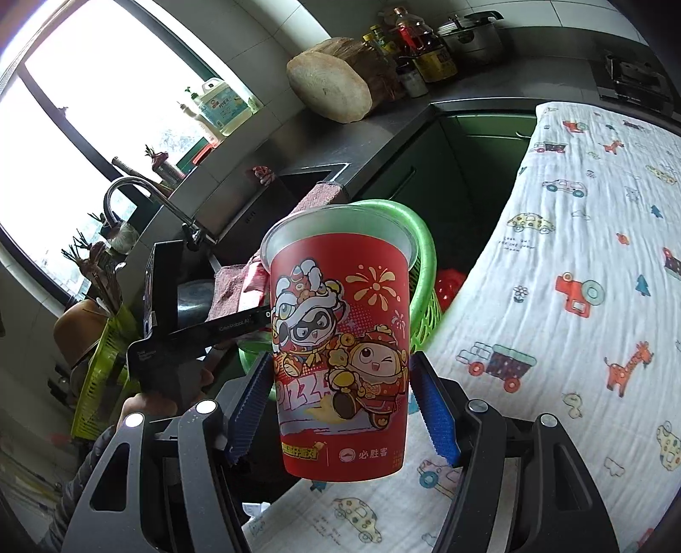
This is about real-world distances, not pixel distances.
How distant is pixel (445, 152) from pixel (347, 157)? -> ~11.0 in.
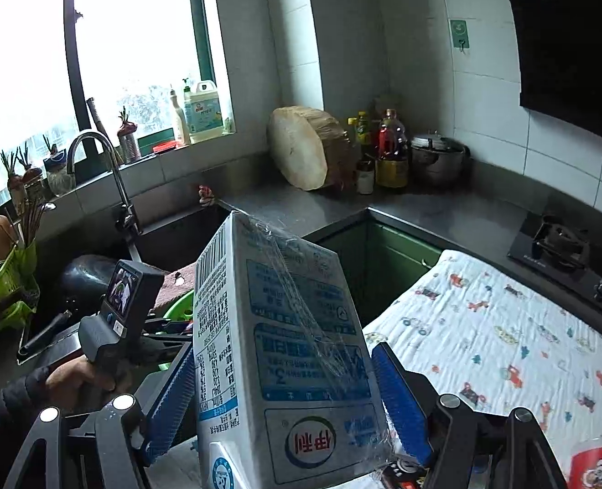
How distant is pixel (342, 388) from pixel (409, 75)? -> ~52.1 in.
